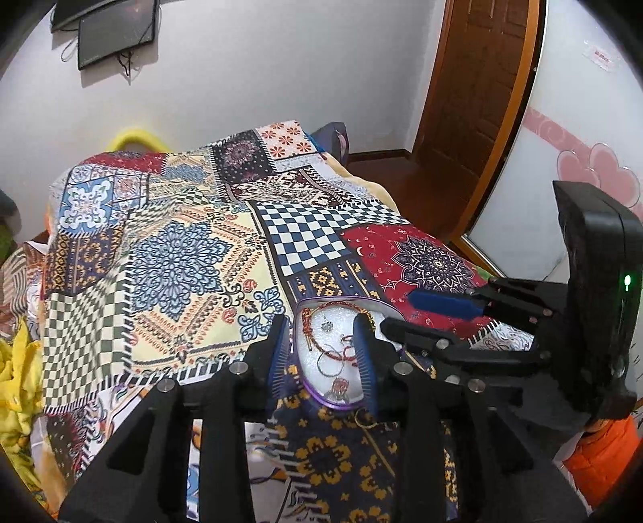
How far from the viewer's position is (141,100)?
0.75 m

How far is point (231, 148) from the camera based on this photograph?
0.59m

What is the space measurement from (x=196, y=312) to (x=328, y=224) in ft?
0.66

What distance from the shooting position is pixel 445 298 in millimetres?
160

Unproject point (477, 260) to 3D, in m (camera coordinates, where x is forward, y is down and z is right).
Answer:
(1.104, 0.005, 0.807)

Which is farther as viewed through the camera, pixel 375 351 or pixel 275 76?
pixel 275 76

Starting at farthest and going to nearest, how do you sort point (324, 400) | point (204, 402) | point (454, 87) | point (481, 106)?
point (454, 87)
point (481, 106)
point (324, 400)
point (204, 402)

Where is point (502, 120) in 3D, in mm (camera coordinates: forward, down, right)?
(1098, -911, 1176)

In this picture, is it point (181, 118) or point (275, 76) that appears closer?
point (181, 118)

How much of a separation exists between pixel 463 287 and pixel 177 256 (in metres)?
0.34

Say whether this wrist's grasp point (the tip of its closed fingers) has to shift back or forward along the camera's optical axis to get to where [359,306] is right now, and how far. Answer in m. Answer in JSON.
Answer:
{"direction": "forward", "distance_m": 0.088}

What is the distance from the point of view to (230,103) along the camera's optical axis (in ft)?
3.43

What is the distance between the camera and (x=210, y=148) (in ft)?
2.02

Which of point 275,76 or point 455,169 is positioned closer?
point 275,76

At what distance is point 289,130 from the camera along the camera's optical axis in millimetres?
634

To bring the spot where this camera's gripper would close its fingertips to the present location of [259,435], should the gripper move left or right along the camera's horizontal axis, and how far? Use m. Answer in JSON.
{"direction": "left", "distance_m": 0.049}

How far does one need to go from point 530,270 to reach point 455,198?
96.9cm

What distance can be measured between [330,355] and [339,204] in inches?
12.08

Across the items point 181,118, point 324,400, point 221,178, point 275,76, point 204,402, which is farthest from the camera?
point 275,76

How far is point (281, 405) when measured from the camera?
0.561 ft

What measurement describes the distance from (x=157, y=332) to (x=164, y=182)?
0.35 metres

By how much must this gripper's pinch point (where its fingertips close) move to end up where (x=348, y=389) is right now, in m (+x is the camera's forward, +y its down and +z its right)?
(0.033, 0.061, 0.020)

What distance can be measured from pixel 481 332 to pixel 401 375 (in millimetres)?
205

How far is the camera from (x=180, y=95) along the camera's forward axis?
0.86 meters

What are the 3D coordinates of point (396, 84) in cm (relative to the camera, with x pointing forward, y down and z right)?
(144.1, -130.2, 55.1)

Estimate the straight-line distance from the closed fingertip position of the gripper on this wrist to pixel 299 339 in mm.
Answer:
74

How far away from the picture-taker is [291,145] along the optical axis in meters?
0.61
